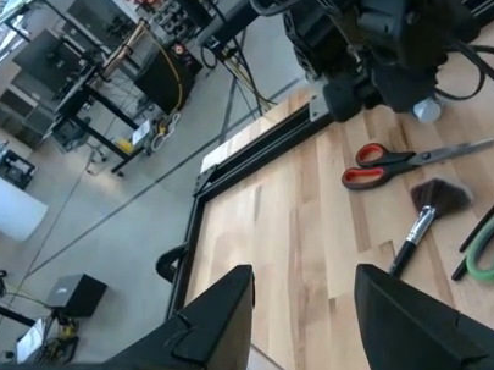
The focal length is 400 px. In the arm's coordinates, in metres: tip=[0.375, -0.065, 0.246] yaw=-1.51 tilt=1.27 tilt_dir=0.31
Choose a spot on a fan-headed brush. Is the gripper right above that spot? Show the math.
Fan-headed brush: at (431, 206)
Spot straight below the gripper: below the picture
Offset right in the picture ≈ 0.004 m
Offset up in the picture ≈ 0.241 m
Picture right, in the arm's axes = (cos(yaw), sin(yaw)) = (cos(-1.51), sin(-1.51)) = (0.061, -0.998)
Picture up, in the arm's axes = (-sin(yaw), cos(yaw)) = (0.998, 0.061)
Move = offset right × picture right + offset up × picture up = 0.004 × (0.061, -0.998) + 0.241 × (0.998, 0.061) = (0.241, 0.011) m
New position = tip + move = (0.375, -0.065) + (0.241, 0.011) = (0.616, -0.054) m
Length of the move = √(0.241² + 0.011²) = 0.241 m
Lined up (within 0.02 m)? 0.241 ≥ 0.02, so no
